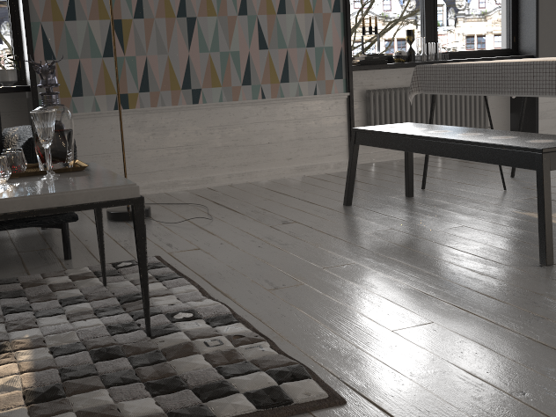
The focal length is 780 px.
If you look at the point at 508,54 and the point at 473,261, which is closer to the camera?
the point at 473,261

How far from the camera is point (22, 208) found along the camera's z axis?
2.23 m

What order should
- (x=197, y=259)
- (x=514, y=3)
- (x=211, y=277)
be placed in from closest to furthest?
(x=211, y=277) → (x=197, y=259) → (x=514, y=3)

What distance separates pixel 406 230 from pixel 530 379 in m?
1.84

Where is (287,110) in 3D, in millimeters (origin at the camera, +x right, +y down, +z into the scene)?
(68, -724, 5731)

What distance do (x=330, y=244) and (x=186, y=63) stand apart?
2.27 m

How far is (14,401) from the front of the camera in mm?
2006

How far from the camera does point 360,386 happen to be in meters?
2.04

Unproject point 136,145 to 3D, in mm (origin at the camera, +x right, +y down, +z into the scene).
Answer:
(-969, -432, 5317)

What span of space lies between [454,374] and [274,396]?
1.64 ft

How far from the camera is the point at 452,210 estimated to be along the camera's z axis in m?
4.27

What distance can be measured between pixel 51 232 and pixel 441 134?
2136mm

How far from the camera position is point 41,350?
238cm

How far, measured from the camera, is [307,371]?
2.10 meters

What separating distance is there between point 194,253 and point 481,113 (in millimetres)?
3868

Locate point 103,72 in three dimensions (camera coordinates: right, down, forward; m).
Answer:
(-1.17, -0.91, 5.16)

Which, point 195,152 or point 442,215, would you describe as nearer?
point 442,215

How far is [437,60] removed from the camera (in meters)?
6.27

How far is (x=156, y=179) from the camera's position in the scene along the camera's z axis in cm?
541

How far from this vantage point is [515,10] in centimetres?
667

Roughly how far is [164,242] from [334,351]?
173 centimetres

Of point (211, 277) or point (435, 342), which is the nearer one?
point (435, 342)

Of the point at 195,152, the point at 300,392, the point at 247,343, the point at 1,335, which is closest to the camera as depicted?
the point at 300,392
